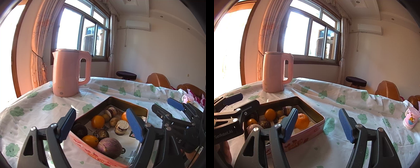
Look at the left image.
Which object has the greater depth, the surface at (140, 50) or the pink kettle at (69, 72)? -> surface at (140, 50)
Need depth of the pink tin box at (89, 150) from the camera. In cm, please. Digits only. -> 10.9
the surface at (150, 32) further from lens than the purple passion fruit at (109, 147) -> yes
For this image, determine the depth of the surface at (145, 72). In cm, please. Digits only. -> 216.3
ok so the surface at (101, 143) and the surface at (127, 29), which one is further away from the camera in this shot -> surface at (127, 29)
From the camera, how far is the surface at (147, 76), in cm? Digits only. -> 216.6
